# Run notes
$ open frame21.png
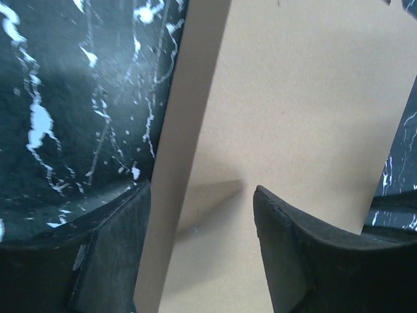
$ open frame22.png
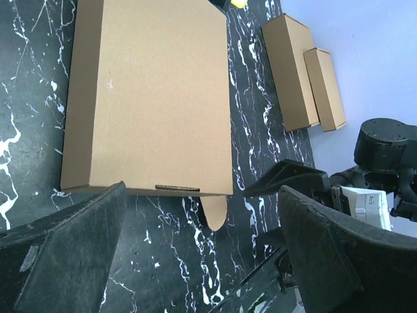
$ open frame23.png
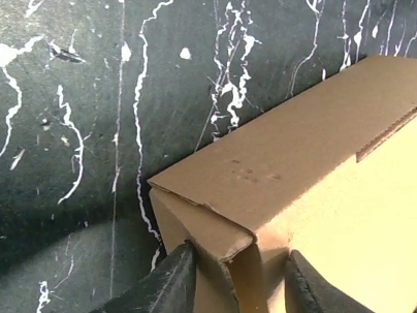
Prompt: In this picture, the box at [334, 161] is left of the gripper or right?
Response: I'm going with right.

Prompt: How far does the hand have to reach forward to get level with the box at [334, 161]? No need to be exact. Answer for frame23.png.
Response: 3 cm forward.

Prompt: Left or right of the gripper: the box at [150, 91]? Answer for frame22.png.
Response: Left, I think.

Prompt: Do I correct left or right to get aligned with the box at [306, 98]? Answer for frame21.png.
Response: From what I can see, right.

